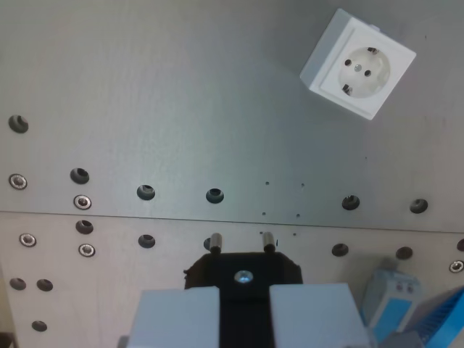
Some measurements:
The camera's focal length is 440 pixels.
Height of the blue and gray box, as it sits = 4.0 centimeters
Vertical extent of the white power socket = 5.4 centimeters
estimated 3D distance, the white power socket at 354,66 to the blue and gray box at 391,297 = 24.9 centimeters
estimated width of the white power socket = 7.3 centimeters
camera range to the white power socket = 35.5 centimeters
